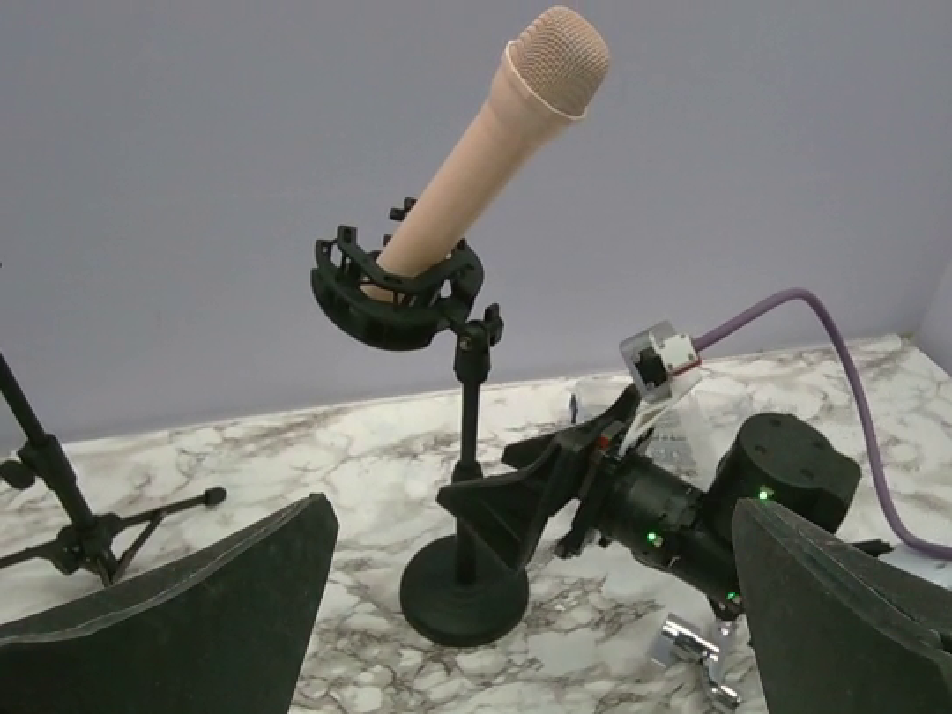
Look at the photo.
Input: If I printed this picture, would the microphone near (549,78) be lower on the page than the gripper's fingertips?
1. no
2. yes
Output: 1
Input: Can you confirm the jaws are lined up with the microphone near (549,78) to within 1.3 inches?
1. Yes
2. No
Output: 1
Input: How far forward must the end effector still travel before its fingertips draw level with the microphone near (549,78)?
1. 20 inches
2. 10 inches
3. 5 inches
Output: 2
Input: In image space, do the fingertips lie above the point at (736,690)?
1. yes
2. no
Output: 1
